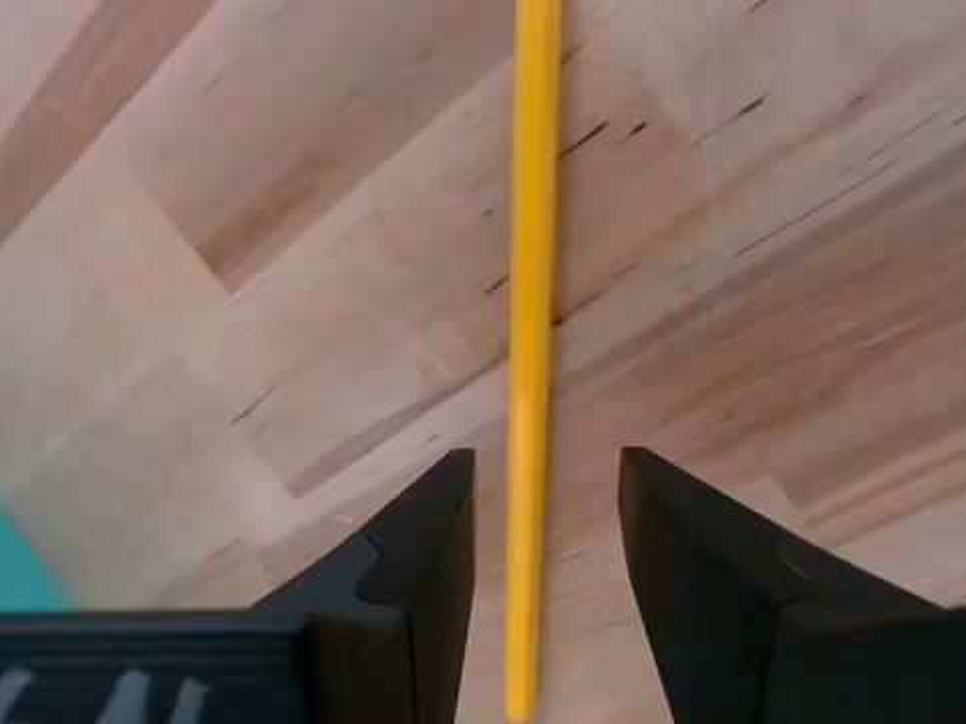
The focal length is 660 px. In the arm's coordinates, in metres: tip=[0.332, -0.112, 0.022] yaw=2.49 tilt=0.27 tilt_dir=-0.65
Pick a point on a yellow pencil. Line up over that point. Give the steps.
Yellow pencil: pixel (534, 302)
Spot straight below the gripper: (584, 402)
Error right in the image: about -0.011 m
Error up in the image: about 0.022 m
Image right, in the arm's axes = (cos(yaw), sin(yaw)) = (cos(2.49), sin(2.49)) = (-0.795, 0.606)
Image up, in the arm's axes = (-sin(yaw), cos(yaw)) = (-0.606, -0.795)
Move = error right * image right + error up * image up = -0.011 * (-0.795, 0.606) + 0.022 * (-0.606, -0.795) = (-0.005, -0.024) m
Target = tip + move = (0.332, -0.112) + (-0.005, -0.024) = (0.327, -0.136) m
Length of the move = sqrt((-0.005)^2 + (-0.024)^2) = 0.025 m
Lined up before the move (within 0.02 m)? 0.025 >= 0.02, so no
